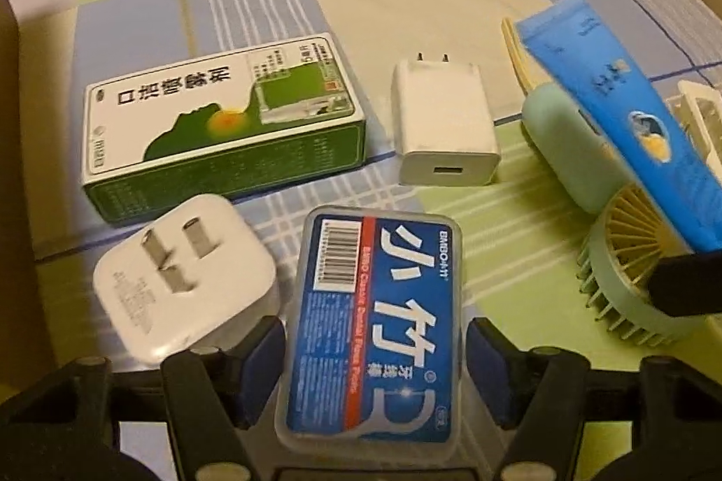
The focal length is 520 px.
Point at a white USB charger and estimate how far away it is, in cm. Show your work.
Location: (446, 124)
Endpoints: (394, 125), (491, 116)
Size in the image = √((491 - 394)² + (125 - 116)²) = 97 px
True size ≈ 4.2 cm
Depth = focal length · true size / size in the image = 520 · 4.2 / 97 = 22.5 cm
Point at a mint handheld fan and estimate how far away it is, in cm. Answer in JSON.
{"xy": [607, 239], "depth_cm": 18.0}
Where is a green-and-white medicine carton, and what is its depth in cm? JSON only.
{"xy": [222, 138], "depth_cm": 19.1}
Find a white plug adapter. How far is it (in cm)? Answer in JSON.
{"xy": [184, 281], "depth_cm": 16.4}
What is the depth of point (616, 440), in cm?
16.2
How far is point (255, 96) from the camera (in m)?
0.203
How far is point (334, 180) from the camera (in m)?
0.222
